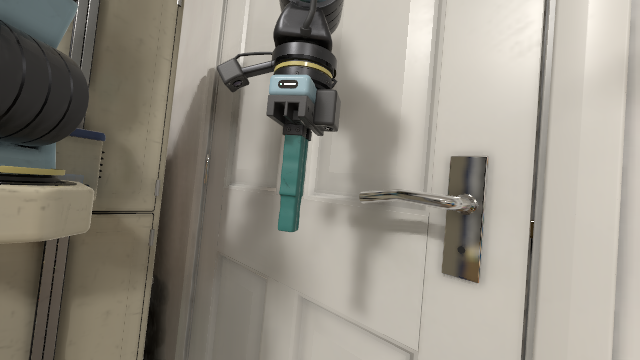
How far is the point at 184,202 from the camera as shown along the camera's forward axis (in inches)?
35.06

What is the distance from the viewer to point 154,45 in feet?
1.642

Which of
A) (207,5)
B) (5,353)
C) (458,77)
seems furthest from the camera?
(207,5)

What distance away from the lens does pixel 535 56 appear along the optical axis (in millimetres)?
281

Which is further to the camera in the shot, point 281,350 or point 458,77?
point 281,350

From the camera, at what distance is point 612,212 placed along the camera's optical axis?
0.732 ft

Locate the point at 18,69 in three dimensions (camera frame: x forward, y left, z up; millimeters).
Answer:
(232, 274, 100)

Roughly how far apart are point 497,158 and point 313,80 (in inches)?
9.04

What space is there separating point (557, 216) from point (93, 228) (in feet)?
2.169

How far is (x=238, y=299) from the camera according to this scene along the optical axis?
633 millimetres

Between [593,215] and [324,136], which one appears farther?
[324,136]

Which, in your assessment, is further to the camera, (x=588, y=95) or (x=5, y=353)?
(x=5, y=353)

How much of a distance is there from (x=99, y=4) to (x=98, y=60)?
0.089 metres

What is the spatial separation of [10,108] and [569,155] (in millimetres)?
528

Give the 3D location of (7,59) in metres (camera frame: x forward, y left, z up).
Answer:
(0.224, 0.274, 0.106)

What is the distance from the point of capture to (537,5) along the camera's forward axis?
0.284 metres

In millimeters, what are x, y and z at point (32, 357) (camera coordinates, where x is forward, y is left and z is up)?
(381, 430, -265)

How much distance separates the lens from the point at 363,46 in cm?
44.5

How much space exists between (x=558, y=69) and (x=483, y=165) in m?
0.115

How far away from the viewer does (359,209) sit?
416 mm

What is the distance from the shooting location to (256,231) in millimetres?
601

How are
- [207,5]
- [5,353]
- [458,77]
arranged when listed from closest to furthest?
[458,77] → [5,353] → [207,5]

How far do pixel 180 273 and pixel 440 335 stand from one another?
831 millimetres
